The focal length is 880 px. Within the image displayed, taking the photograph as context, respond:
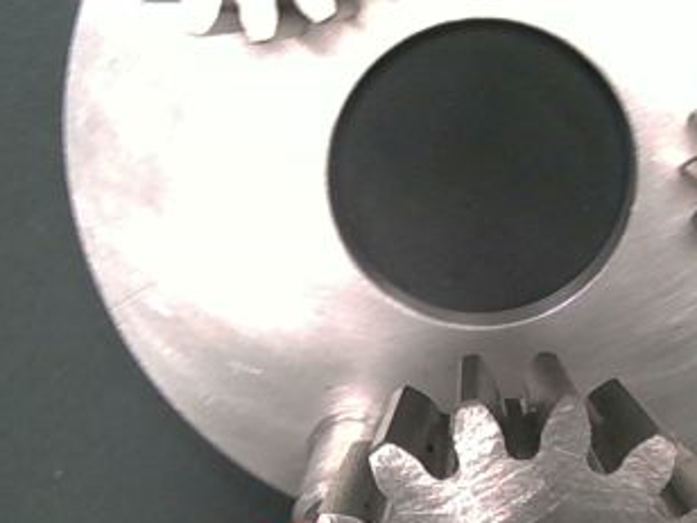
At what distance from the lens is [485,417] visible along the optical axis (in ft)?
0.23

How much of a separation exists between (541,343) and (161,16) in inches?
3.17

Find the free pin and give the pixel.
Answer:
[345, 444]

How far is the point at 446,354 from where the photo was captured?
0.15 meters

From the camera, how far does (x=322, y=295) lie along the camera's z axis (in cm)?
15.1

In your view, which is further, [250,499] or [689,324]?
[250,499]

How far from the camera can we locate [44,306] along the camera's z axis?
0.16 meters

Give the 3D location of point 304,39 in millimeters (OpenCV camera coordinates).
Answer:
(-6, -34, 140)

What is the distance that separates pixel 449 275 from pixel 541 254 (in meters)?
0.02

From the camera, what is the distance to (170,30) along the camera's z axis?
0.464 feet

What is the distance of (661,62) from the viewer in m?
0.13

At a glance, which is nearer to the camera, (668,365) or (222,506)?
(668,365)

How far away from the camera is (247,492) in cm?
17.0

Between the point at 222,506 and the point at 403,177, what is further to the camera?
the point at 222,506

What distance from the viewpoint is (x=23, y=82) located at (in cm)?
15.4

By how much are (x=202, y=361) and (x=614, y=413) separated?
8.9 cm

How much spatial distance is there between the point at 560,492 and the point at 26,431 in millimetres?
130

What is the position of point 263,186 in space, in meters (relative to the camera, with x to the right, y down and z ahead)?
(-0.013, -0.012, 0.147)
